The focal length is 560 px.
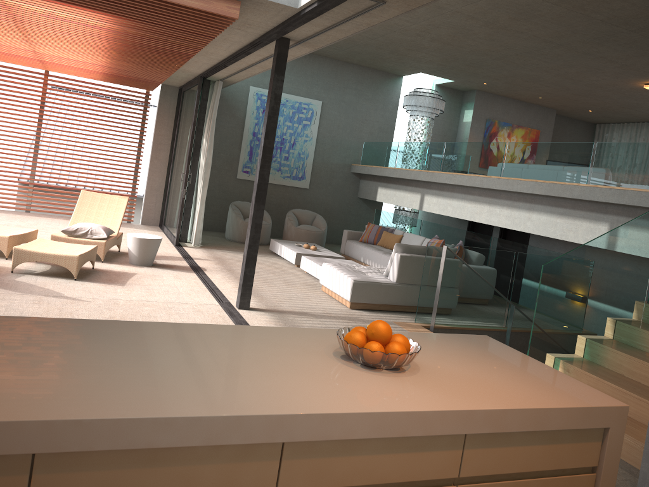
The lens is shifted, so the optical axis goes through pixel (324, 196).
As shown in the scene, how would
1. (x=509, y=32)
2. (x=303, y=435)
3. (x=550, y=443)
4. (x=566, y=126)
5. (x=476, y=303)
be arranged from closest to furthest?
(x=303, y=435), (x=550, y=443), (x=476, y=303), (x=509, y=32), (x=566, y=126)

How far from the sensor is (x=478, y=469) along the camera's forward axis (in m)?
1.80

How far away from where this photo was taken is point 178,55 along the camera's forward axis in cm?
694

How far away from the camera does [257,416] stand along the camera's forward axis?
1474 millimetres

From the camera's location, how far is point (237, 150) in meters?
12.4

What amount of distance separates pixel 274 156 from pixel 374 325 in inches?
426

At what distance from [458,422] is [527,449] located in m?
0.34

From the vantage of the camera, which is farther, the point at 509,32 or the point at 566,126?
the point at 566,126

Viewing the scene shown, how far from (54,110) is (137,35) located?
12790 millimetres

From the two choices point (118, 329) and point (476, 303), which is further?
point (476, 303)

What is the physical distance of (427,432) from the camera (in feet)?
5.54

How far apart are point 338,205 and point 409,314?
6.48 metres

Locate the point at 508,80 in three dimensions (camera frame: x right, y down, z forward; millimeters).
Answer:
(4077, -2573, 12401)

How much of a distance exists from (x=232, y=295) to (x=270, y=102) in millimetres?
2333

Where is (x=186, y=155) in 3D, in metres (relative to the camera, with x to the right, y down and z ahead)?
(-2.44, -0.72, 9.88)

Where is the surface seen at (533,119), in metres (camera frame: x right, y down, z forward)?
(5.53, -2.03, 14.79)

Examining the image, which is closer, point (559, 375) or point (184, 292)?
point (559, 375)

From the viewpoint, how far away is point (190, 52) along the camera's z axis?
6668 millimetres

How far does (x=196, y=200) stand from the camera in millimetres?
10181

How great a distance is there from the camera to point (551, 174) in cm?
790

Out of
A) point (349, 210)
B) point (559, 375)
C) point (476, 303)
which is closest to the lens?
point (559, 375)

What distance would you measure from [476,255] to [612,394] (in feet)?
9.40

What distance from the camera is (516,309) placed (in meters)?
7.26
